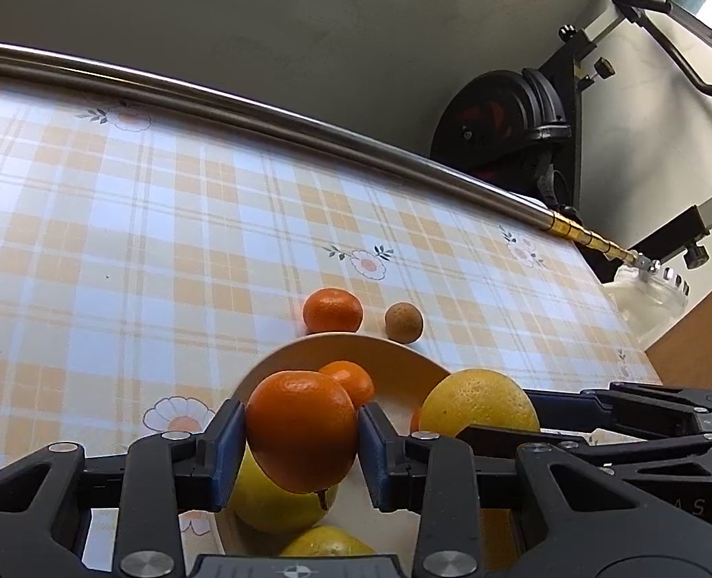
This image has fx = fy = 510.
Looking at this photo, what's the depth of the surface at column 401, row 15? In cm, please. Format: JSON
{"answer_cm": 134.1}
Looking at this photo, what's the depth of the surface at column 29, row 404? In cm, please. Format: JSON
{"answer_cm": 19.2}
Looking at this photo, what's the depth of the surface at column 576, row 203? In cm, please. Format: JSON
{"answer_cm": 113.1}
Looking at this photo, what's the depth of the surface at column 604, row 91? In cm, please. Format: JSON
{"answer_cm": 133.5}
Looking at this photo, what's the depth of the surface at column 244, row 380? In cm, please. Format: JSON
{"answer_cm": 23.2}
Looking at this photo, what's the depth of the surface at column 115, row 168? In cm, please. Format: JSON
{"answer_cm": 32.4}
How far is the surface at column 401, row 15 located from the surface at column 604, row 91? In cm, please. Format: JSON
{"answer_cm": 64.3}
